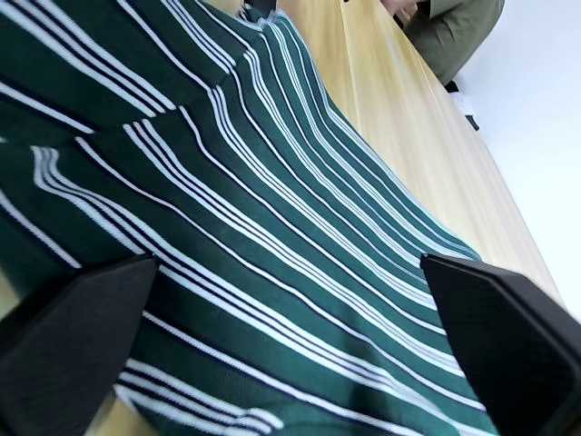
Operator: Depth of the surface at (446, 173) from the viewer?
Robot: Estimated at 41.7 centimeters.
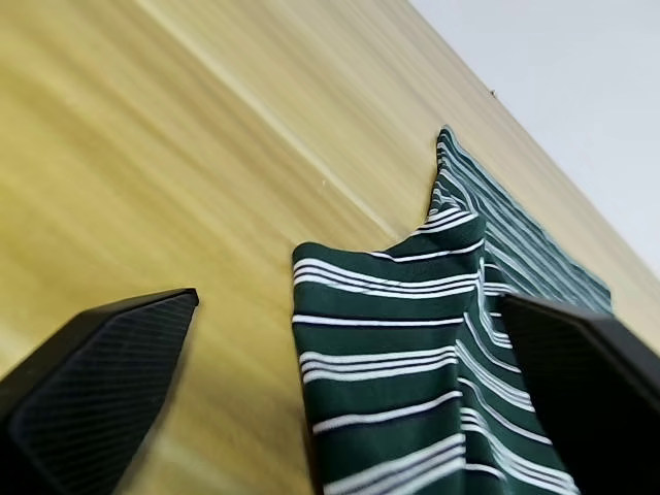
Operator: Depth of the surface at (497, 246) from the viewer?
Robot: Estimated at 26.7 centimeters.
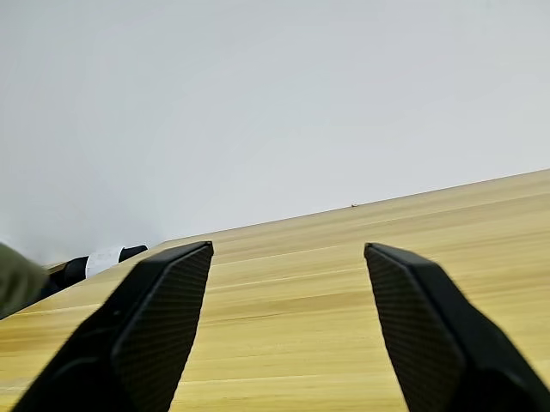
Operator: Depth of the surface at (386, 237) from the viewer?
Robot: Estimated at 49.0 centimeters.
